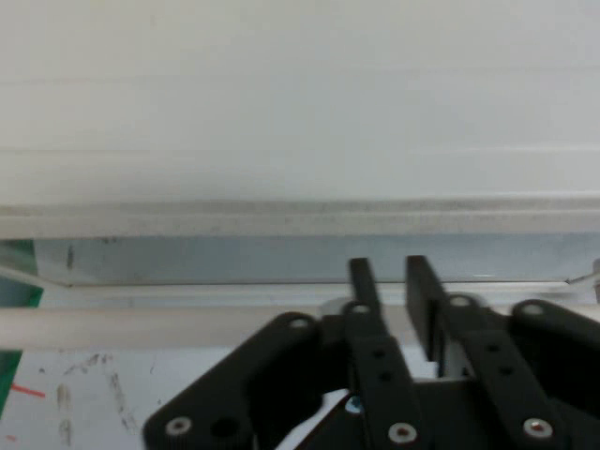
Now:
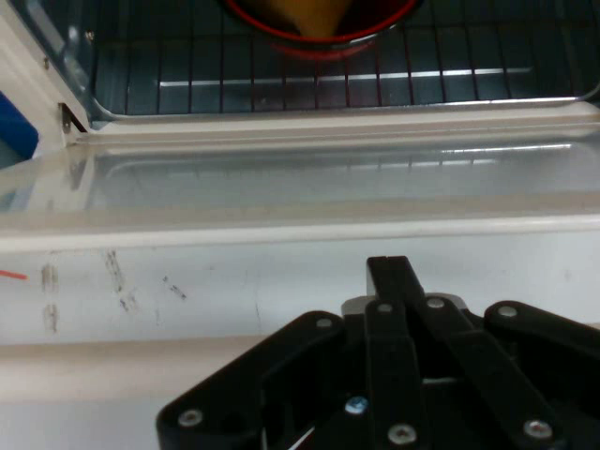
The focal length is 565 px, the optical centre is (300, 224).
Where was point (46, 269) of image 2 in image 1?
[61, 389]
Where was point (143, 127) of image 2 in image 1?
[141, 283]
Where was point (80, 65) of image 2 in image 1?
hidden
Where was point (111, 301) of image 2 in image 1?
[114, 420]
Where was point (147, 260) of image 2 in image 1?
[144, 383]
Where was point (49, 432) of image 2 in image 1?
out of view
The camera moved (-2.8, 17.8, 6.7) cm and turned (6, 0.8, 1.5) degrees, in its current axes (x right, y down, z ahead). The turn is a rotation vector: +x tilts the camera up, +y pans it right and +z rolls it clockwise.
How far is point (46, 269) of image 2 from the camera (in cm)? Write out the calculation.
Same point in image 1: (61, 389)
Lens distortion: small
Corrected for the turn = (61, 389) rotated by (-6, -0.8, -1.5) degrees = (48, 463)
Disparity in y = 463 − 269 = 194 px
Pixels from centre = 463 − 224 = 239 px
Depth = (focal length × move down − pixels from centre × move ahead) / disparity = (565 × 17.8 − 239 × 6.7) / 194 = (10057 − 1601.3) / 194 = 8455.7 / 194 = 43.6 cm
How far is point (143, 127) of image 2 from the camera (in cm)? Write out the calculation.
Same point in image 1: (141, 283)
Lens distortion: small
Corrected for the turn = (141, 283) rotated by (-6, -0.8, -1.5) degrees = (132, 348)
Disparity in y = 348 − 127 = 221 px
Pixels from centre = 348 − 224 = 124 px
Depth = (focal length × move down − pixels from centre × move ahead) / disparity = (565 × 17.8 − 124 × 6.7) / 221 = (10057 − 830.8) / 221 = 9226.2 / 221 = 41.7 cm
